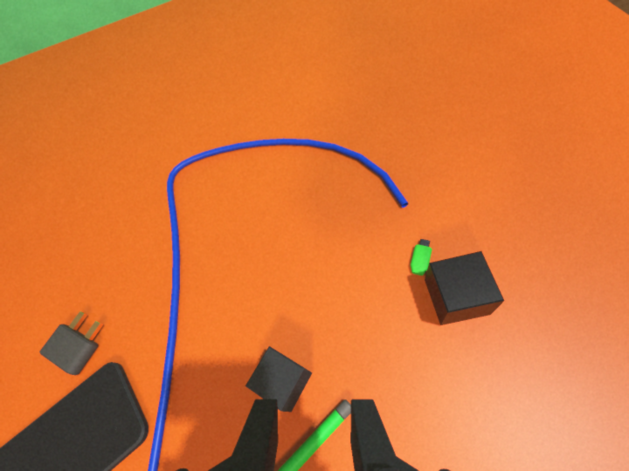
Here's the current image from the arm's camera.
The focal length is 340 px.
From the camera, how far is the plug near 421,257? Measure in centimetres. 28.1
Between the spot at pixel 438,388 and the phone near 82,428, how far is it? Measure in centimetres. 27.1
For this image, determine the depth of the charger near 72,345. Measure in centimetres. 29.5
